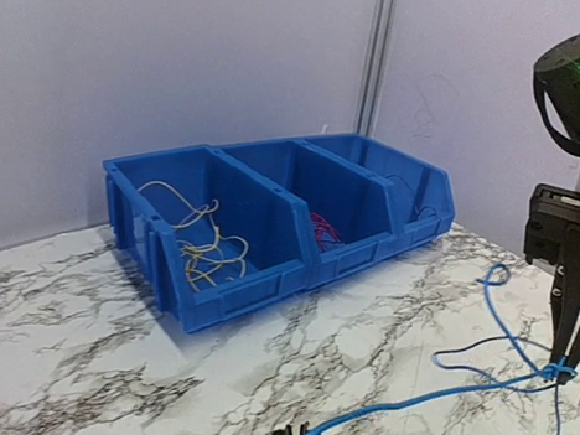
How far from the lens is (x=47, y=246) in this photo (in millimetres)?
498

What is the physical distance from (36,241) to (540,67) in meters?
0.60

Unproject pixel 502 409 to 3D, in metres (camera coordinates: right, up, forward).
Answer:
(0.210, -0.189, 0.347)

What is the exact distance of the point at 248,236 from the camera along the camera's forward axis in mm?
513

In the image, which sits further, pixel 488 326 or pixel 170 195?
pixel 170 195

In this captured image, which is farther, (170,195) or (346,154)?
(346,154)

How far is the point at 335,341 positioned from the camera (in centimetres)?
42.0

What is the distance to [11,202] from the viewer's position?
1.593 feet

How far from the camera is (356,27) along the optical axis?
77.4 centimetres

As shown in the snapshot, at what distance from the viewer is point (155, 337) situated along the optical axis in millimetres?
390

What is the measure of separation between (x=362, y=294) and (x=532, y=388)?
0.765 feet

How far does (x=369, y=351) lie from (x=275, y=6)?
1.799 ft

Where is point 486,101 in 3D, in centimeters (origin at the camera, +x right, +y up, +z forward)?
(35.8, 21.5, 68.8)

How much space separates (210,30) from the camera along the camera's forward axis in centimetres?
58.1

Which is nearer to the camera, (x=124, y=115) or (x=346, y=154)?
(x=124, y=115)

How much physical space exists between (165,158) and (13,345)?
29.9 cm

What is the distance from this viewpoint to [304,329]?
0.43 m
